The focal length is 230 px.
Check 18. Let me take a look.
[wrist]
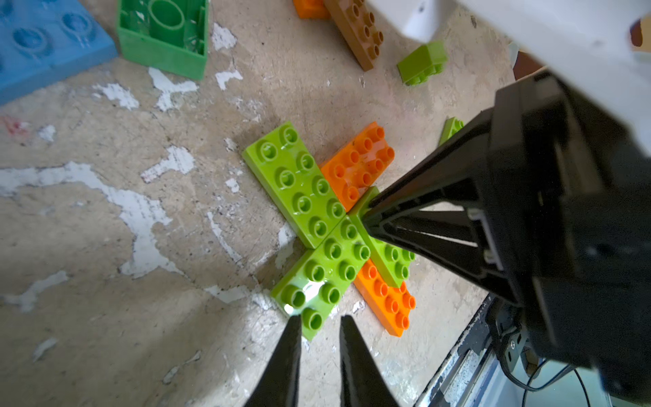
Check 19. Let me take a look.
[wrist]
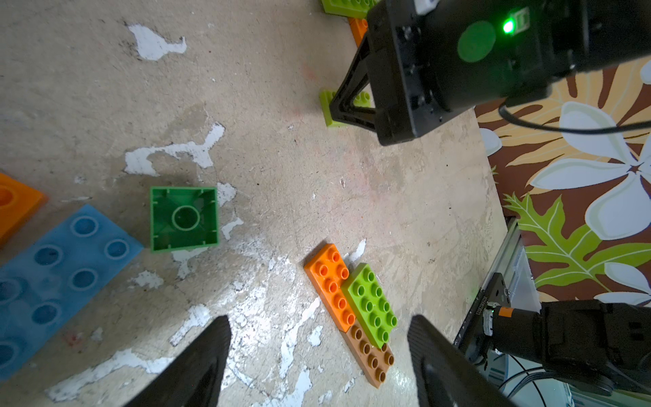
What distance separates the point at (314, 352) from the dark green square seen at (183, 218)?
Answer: 13.9cm.
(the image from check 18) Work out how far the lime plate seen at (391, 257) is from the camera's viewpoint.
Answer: 16.0cm.
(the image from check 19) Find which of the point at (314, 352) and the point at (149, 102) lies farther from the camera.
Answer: The point at (314, 352).
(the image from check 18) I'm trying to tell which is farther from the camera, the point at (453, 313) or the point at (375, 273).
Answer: The point at (453, 313).
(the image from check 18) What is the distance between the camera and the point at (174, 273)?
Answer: 10.8cm.
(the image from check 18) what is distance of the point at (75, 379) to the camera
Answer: 8.7cm.
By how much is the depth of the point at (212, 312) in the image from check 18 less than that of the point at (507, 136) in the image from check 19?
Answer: 40.3cm.
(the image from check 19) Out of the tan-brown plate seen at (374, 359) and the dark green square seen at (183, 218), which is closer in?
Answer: The dark green square.
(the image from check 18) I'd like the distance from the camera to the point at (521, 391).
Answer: 28.9cm.
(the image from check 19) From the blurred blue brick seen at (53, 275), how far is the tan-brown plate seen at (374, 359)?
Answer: 21.9cm.
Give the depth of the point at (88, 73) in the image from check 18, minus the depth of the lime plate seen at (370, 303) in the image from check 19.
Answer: -9.9cm.
